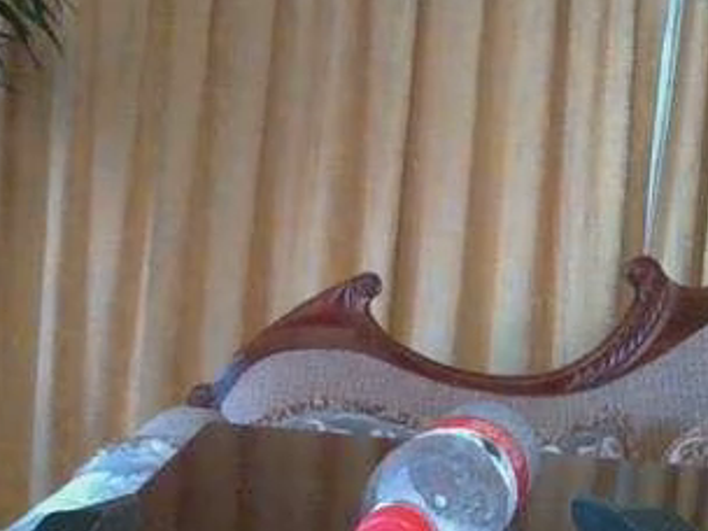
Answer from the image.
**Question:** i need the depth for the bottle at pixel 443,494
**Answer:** approximately 1.4 ft

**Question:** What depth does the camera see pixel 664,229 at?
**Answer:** approximately 7.7 ft

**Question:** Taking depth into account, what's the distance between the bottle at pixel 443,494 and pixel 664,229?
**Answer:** approximately 6.9 ft

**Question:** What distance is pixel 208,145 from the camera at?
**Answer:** approximately 7.9 ft

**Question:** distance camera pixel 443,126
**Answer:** approximately 7.8 ft

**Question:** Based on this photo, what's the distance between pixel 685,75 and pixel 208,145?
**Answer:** approximately 4.0 ft

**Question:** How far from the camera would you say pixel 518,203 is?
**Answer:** approximately 7.9 ft

